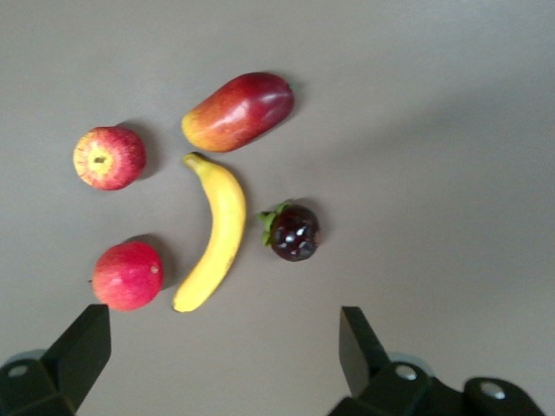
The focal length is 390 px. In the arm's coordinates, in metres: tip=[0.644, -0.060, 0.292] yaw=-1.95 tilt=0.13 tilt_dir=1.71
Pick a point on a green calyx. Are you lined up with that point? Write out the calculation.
Green calyx: pixel (269, 221)
Where the gripper would land: (269, 192)
Gap right in the image: about 0.002 m
Gap up in the image: about -0.026 m
Image right, in the arm's axes = (cos(yaw), sin(yaw)) = (cos(-1.95), sin(-1.95)) = (-0.370, -0.929)
Image up, in the arm's axes = (-sin(yaw), cos(yaw)) = (0.929, -0.370)
Move = gap right * image right + gap up * image up = 0.002 * (-0.370, -0.929) + (-0.026) * (0.929, -0.370) = (-0.025, 0.008) m
Goal = tip + move = (0.644, -0.060) + (-0.025, 0.008) = (0.619, -0.052) m
Length of the move = sqrt((-0.025)^2 + 0.008^2) = 0.026 m
Lined up (within 0.02 m)? 0.026 >= 0.02, so no
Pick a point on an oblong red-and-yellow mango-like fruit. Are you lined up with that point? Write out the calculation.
Oblong red-and-yellow mango-like fruit: pixel (238, 111)
Where the gripper would land: (269, 192)
Gap right in the image: about -0.026 m
Gap up in the image: about 0.094 m
Image right, in the arm's axes = (cos(yaw), sin(yaw)) = (cos(-1.95), sin(-1.95)) = (-0.370, -0.929)
Image up, in the arm's axes = (-sin(yaw), cos(yaw)) = (0.929, -0.370)
Move = gap right * image right + gap up * image up = -0.026 * (-0.370, -0.929) + 0.094 * (0.929, -0.370) = (0.097, -0.011) m
Goal = tip + move = (0.644, -0.060) + (0.097, -0.011) = (0.741, -0.071) m
Length of the move = sqrt(0.097^2 + (-0.011)^2) = 0.098 m
Lined up (within 0.02 m)? 0.098 >= 0.02, so no
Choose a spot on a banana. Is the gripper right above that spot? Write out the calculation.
Banana: pixel (214, 236)
Where the gripper would land: (269, 192)
Gap right in the image: about -0.060 m
Gap up in the image: about -0.043 m
Image right, in the arm's axes = (cos(yaw), sin(yaw)) = (cos(-1.95), sin(-1.95)) = (-0.370, -0.929)
Image up, in the arm's axes = (-sin(yaw), cos(yaw)) = (0.929, -0.370)
Move = gap right * image right + gap up * image up = -0.060 * (-0.370, -0.929) + (-0.043) * (0.929, -0.370) = (-0.018, 0.072) m
Goal = tip + move = (0.644, -0.060) + (-0.018, 0.072) = (0.626, 0.012) m
Length of the move = sqrt((-0.018)^2 + 0.072^2) = 0.074 m
Lined up (within 0.02 m)? 0.074 >= 0.02, so no
